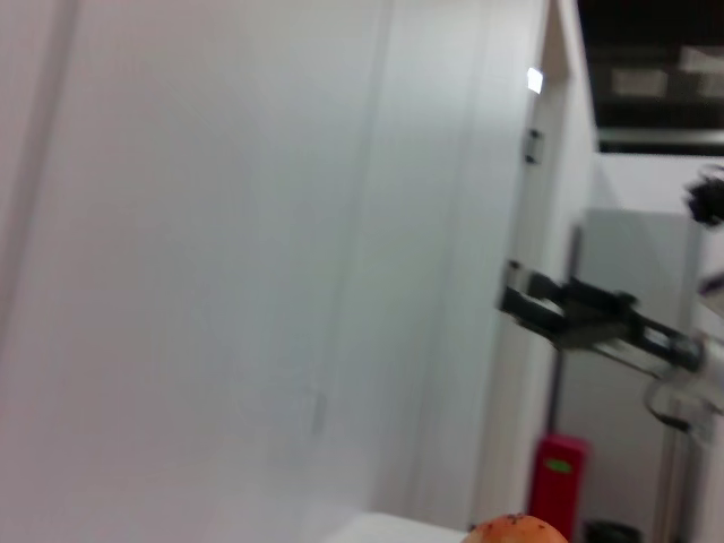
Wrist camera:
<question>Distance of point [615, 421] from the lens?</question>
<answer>82.3 inches.</answer>
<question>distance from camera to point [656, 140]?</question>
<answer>113.7 inches.</answer>
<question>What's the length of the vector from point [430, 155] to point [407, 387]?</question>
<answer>10.5 inches.</answer>
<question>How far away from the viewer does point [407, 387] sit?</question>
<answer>31.3 inches.</answer>
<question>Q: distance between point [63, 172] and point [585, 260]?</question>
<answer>77.2 inches.</answer>
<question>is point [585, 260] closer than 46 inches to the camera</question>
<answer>No.</answer>
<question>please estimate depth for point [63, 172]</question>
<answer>12.0 inches.</answer>
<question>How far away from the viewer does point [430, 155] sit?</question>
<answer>29.9 inches.</answer>
